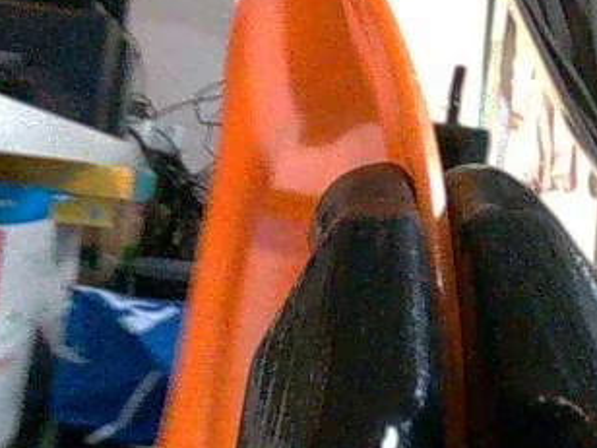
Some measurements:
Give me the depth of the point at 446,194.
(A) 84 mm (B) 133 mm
A
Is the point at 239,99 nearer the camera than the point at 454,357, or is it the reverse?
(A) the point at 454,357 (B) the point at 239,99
A
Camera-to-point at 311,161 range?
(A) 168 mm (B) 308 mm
A
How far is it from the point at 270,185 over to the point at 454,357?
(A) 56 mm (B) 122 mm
B
